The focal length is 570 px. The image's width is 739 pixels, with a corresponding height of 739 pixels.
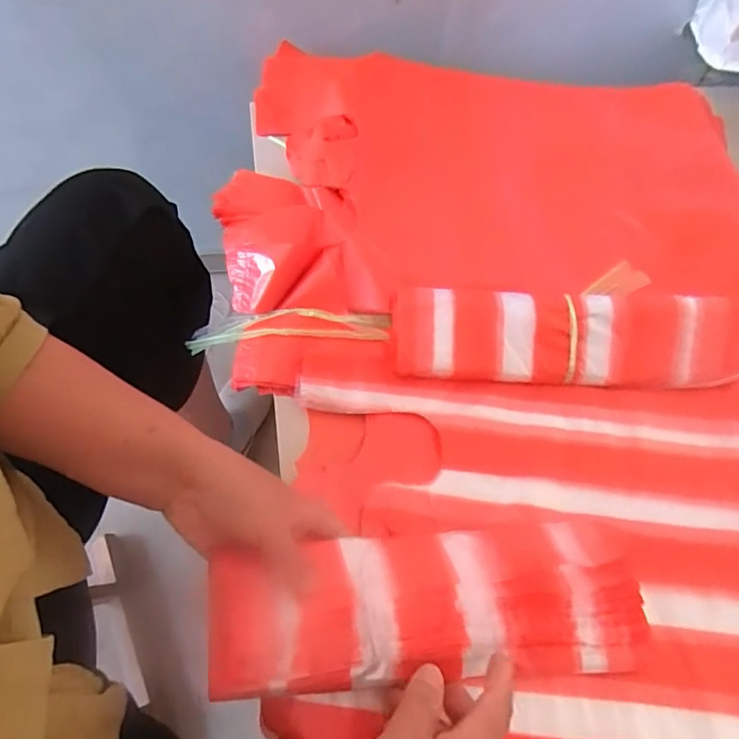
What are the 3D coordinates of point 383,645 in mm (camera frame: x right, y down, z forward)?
(5, 180, 395)

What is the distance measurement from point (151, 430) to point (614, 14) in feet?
2.823

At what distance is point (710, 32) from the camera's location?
2.569 feet

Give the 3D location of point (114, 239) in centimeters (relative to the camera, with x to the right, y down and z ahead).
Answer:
(-26.8, -13.6, 55.0)

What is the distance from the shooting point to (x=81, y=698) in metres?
0.327

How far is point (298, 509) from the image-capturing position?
41.0 cm

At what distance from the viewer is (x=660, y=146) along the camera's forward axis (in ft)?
2.110

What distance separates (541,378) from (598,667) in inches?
8.98

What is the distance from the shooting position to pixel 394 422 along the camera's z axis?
51.7 centimetres

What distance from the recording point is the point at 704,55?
78.7 cm

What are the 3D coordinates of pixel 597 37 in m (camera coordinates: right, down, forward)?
(0.324, -0.487, 0.851)

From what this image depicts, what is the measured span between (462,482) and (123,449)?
0.279 meters

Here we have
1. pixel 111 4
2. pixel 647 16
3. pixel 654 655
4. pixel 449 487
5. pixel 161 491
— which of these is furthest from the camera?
pixel 647 16

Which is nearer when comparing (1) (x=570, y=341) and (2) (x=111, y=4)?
(1) (x=570, y=341)

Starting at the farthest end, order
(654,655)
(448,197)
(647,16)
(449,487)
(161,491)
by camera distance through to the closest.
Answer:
1. (647,16)
2. (448,197)
3. (449,487)
4. (654,655)
5. (161,491)

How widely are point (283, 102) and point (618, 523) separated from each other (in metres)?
0.575

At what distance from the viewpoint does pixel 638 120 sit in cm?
66.1

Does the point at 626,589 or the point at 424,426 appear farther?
the point at 424,426

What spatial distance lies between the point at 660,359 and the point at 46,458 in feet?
1.704

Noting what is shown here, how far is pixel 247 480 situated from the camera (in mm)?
384

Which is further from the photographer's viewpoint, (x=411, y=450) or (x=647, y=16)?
(x=647, y=16)

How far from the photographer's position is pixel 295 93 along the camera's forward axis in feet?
2.226

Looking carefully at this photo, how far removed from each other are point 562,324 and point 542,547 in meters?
0.198
